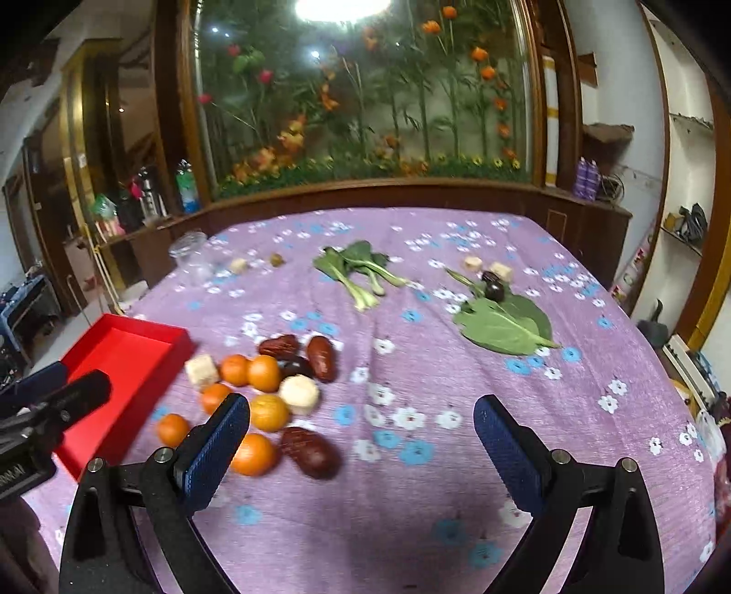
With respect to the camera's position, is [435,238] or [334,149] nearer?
[435,238]

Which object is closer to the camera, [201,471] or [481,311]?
[201,471]

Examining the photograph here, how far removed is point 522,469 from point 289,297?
1.203 feet

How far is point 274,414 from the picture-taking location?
0.687 feet

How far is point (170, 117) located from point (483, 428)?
1974mm

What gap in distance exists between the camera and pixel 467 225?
57.7 cm

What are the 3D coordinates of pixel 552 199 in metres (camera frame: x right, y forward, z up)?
(0.972, 1.097, 0.589)

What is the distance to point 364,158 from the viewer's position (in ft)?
4.04

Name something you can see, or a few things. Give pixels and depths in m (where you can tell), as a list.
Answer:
- oranges [262, 373]: 0.241 m
- bright lamp glare [343, 9]

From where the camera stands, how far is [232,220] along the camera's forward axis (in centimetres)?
136.9

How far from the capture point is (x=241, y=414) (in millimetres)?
92

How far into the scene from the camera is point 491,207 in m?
1.21

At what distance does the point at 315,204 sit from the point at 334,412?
1254 mm

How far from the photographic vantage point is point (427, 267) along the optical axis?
0.44m

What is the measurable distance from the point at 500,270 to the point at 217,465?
0.40m

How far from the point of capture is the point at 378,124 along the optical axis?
1.13 metres

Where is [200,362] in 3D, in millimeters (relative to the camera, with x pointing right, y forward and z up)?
(-167, 254, -49)

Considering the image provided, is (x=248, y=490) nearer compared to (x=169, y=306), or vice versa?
(x=248, y=490)
